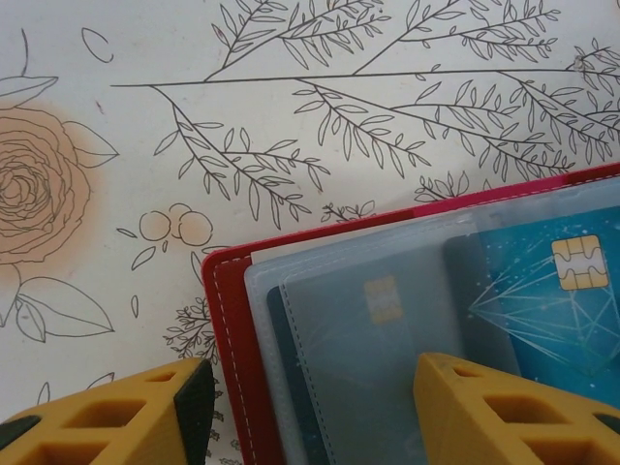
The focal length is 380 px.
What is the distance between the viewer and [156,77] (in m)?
0.101

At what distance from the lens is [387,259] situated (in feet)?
0.317

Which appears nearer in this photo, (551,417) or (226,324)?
(551,417)

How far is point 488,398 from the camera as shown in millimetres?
69

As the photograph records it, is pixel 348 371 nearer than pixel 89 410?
No

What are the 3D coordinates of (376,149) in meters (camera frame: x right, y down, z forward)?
(0.019, -0.023, 0.105)

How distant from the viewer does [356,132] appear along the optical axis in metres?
0.105

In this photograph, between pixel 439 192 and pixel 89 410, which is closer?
pixel 89 410

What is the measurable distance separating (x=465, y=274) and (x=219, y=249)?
64 mm

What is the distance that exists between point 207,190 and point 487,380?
79 mm

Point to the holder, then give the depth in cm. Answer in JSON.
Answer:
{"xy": [228, 330], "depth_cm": 9.5}

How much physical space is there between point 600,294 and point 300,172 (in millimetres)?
81

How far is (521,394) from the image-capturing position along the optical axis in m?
0.070

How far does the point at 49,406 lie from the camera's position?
0.068 m

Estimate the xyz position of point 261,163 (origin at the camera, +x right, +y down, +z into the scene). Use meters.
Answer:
(-0.012, -0.019, 0.103)

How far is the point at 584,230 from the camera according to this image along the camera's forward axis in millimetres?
95

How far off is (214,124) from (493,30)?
8.3cm

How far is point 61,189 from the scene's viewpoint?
0.099m
